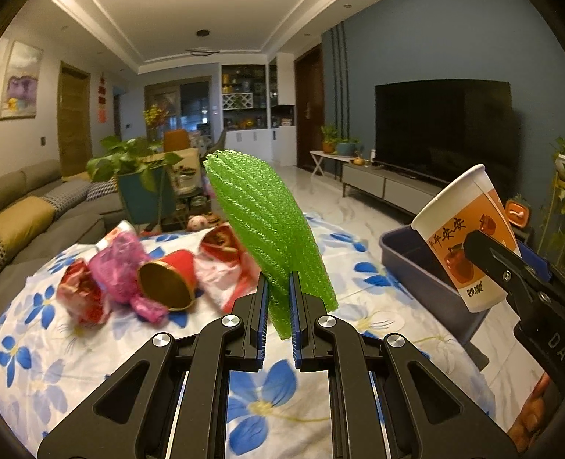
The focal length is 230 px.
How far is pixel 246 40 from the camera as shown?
120.34 inches

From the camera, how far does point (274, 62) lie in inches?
150.57

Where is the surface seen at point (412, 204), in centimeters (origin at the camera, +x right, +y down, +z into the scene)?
(100.2, -18.5, 151.8)

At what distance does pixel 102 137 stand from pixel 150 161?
367.3 centimetres

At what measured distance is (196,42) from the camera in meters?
2.78

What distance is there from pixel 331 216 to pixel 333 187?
96.3 centimetres

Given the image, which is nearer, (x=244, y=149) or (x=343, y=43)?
(x=343, y=43)

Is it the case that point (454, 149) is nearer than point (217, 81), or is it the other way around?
point (454, 149)

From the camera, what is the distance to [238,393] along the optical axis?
16.5 centimetres

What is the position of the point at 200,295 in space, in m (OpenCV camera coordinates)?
(-0.111, 0.090, 0.280)

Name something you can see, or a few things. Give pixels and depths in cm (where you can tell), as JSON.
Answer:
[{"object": "green foam net", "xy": [266, 225]}, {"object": "pink wrapper", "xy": [120, 268], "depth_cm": 23.6}, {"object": "grey sofa", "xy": [79, 220]}, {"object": "red cup", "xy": [170, 283], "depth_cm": 24.8}, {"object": "television", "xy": [446, 129], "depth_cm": 124.3}]

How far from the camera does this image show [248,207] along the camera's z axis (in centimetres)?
12.0

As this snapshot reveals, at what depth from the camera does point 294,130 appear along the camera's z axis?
170.69 inches

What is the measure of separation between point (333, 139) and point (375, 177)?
3.588 ft

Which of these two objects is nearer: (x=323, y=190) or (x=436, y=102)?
(x=436, y=102)

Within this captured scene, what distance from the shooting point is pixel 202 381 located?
5.0cm

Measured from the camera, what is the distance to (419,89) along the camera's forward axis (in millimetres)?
1339

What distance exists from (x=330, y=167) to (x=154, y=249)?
3146mm
